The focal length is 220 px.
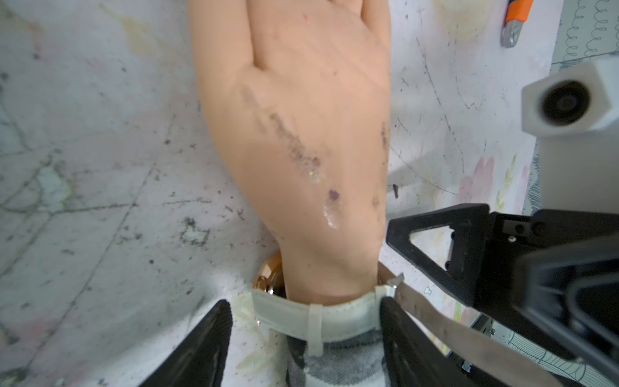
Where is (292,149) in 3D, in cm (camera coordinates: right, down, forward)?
(-0.4, -1.2, 7.0)

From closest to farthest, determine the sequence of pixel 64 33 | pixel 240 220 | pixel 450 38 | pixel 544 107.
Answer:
pixel 64 33, pixel 240 220, pixel 544 107, pixel 450 38

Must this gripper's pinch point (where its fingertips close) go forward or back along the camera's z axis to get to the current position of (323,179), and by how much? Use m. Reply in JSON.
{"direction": "back", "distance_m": 0.019}

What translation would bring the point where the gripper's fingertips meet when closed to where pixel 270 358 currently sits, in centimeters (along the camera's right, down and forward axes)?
(-2.1, 4.4, 3.4)

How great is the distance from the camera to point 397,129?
160 mm

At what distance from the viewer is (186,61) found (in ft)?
0.27

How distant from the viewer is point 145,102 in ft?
0.25

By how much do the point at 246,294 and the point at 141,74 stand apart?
9.9 cm

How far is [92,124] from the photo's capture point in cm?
7.0

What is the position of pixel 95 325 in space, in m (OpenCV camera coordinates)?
(-0.077, 0.047, 0.080)

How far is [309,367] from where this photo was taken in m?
0.10

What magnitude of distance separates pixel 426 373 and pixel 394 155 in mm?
130

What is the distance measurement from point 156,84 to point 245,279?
0.09 m

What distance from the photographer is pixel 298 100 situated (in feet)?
0.23

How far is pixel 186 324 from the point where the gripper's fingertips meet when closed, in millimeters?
55

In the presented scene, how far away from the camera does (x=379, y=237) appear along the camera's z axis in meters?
0.10

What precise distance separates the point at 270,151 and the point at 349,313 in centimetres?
7.0

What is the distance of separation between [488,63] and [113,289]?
0.35m

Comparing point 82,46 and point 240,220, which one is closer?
point 82,46

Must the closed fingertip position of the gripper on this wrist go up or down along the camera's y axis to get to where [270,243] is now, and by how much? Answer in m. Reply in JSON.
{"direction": "up", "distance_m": 0.023}

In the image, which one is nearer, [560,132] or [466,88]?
[560,132]

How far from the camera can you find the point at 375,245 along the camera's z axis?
9.5 centimetres

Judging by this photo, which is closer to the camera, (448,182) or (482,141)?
(448,182)

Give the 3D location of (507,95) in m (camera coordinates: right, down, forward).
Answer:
(0.260, -0.112, 0.278)

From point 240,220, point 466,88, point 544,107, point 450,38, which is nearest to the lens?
point 240,220

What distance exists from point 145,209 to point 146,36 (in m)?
0.06

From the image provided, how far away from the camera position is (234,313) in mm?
111
